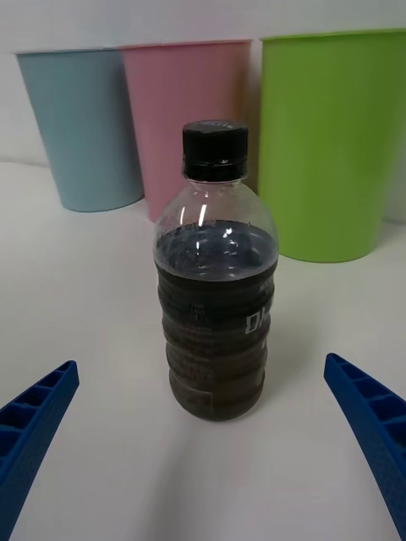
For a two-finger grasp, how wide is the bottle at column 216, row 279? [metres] 0.063
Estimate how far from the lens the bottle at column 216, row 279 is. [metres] 0.160
